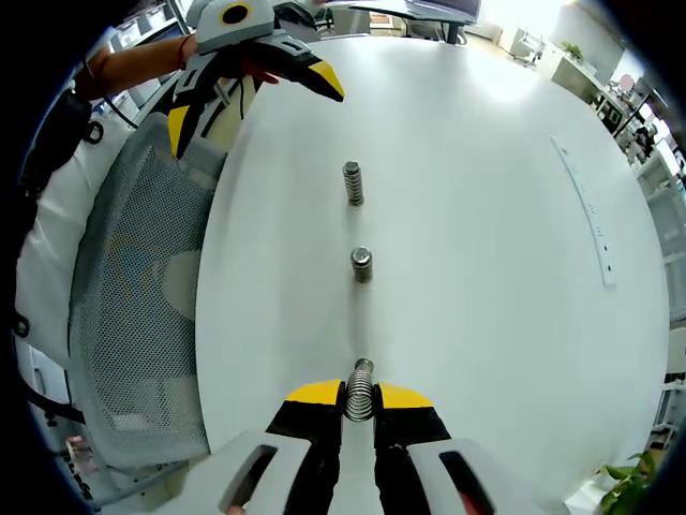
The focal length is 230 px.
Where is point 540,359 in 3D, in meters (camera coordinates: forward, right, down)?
(0.177, 0.210, 0.096)

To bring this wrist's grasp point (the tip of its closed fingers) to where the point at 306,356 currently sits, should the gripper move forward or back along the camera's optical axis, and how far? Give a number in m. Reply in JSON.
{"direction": "forward", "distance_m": 0.074}

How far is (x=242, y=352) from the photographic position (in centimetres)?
20.4

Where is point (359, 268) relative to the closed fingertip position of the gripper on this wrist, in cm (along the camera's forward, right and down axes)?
(4.4, 0.1, -6.6)

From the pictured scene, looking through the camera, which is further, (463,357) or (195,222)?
(195,222)

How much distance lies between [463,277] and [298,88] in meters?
0.409

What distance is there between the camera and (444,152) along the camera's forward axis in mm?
243

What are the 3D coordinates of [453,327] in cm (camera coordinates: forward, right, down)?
(19.6, 9.5, 5.0)

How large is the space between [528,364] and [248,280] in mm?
317

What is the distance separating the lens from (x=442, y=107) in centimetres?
26.7

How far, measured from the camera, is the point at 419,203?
0.228 meters

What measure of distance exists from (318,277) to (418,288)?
0.312 ft

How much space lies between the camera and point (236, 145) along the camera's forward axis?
27.4 centimetres

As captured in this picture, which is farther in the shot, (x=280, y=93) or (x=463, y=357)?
(x=280, y=93)

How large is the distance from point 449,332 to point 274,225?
20.9cm

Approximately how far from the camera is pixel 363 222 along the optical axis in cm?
22.6

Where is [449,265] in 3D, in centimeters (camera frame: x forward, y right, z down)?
(21.0, 9.5, -0.9)

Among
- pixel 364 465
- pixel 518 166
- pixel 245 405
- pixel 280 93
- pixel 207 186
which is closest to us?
pixel 364 465

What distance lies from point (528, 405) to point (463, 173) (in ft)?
0.935

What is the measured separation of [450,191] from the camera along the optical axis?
0.751 feet

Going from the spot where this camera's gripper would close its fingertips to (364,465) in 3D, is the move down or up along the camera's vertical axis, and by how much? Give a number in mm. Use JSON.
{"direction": "down", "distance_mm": 129}

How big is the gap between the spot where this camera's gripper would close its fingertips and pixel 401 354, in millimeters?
80

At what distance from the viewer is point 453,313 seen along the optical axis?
0.199 meters

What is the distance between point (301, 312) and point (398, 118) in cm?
28.4

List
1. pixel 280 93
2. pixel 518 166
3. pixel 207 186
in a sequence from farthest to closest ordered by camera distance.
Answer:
pixel 280 93 → pixel 207 186 → pixel 518 166

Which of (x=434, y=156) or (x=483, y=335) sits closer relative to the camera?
(x=483, y=335)

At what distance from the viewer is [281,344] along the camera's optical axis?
8.00 inches
